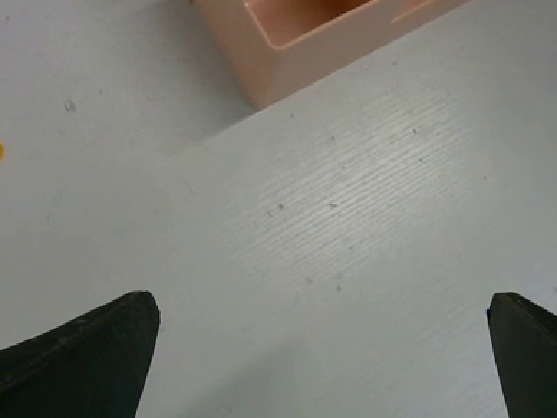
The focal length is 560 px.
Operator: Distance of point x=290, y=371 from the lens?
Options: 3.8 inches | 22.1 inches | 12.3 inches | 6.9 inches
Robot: 12.3 inches
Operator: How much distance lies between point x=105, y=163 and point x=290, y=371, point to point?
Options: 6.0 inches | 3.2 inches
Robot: 6.0 inches
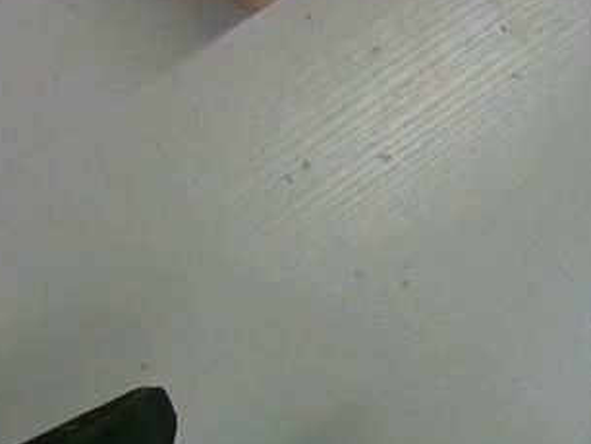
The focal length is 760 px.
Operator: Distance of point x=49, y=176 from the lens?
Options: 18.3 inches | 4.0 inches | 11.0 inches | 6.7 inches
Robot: 11.0 inches
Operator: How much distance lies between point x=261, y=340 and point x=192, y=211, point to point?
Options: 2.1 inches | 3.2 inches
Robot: 2.1 inches
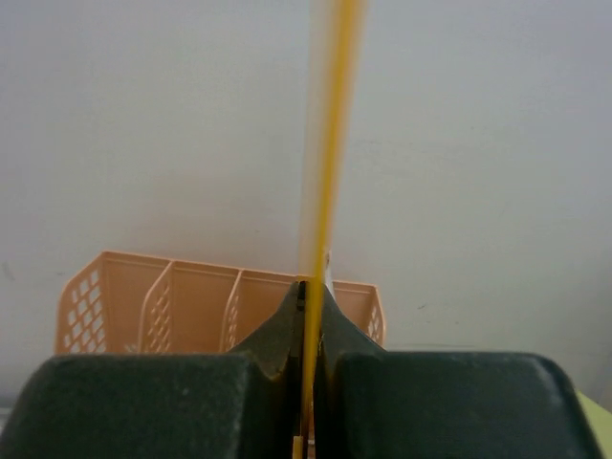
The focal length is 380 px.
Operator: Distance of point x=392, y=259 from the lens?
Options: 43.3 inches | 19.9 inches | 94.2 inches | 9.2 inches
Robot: 19.9 inches
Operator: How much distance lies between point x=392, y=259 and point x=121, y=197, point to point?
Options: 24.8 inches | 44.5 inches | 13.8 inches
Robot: 13.8 inches
